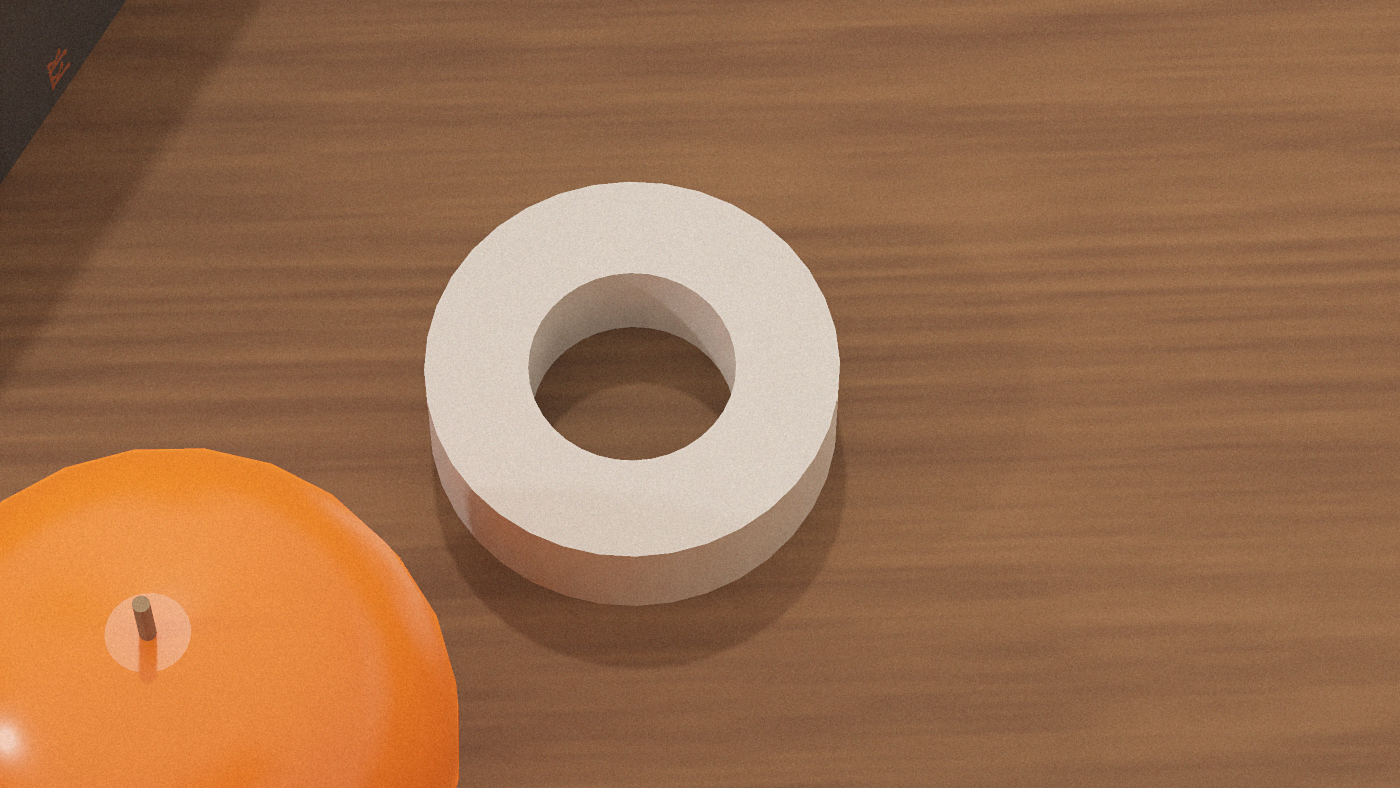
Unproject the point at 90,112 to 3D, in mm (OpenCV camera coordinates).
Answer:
(-98, -45, 865)

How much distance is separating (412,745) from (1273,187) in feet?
0.61

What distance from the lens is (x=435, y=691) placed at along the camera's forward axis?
76.4 cm

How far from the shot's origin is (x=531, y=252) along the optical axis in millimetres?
833

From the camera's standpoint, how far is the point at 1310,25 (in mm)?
872

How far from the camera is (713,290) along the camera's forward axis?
32.69 inches

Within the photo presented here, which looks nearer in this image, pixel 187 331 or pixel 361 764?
pixel 361 764

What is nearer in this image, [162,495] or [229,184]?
[162,495]

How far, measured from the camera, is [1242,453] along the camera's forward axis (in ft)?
2.75

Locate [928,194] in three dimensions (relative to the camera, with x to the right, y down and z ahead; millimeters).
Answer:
(37, -32, 859)

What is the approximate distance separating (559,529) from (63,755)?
0.10m

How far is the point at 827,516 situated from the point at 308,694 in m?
0.12

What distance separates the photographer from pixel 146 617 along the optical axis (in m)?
0.73

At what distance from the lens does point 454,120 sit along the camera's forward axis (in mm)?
865

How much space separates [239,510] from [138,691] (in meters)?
0.03

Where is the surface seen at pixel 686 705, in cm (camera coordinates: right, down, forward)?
(-0.2, 4.8, 82.1)

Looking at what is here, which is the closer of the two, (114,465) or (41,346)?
(114,465)

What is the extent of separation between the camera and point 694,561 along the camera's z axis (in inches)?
32.15

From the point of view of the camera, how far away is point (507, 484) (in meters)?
0.82

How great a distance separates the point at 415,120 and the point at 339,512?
0.11m

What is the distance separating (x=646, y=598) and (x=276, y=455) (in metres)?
0.06
